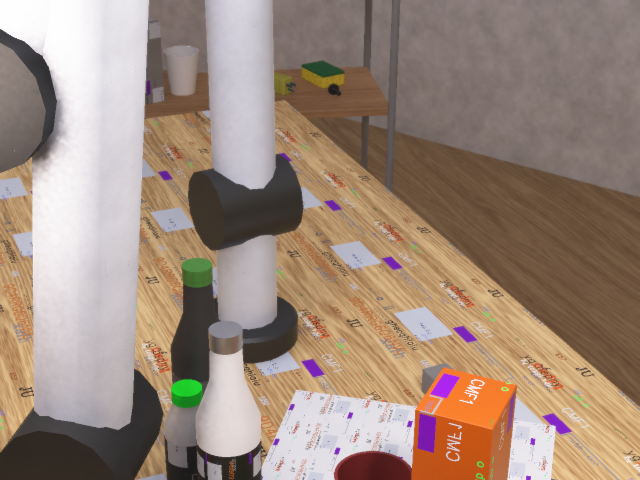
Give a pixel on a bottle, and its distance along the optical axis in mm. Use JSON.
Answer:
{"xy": [182, 431], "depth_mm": 1135}

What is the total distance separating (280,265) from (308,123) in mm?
556

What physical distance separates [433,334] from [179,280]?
0.36 meters

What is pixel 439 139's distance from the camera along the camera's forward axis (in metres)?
3.80

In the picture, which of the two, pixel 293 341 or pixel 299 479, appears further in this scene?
pixel 293 341

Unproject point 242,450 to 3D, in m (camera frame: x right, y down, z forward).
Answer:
(-0.070, 0.191, 1.065)

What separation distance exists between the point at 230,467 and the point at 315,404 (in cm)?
28.2

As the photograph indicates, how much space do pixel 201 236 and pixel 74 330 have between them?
19.10 inches

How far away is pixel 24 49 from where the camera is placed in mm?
806

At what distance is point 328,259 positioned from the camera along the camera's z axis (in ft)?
5.45

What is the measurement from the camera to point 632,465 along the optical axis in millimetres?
1245

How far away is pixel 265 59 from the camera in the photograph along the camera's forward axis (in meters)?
1.29

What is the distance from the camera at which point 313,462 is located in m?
1.24

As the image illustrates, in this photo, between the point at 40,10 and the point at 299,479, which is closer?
the point at 40,10

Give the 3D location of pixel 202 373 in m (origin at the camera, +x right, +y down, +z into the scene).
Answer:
(-0.117, 0.133, 1.168)

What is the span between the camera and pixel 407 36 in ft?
12.24

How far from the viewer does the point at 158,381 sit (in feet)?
4.53

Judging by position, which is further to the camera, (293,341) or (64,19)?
(293,341)
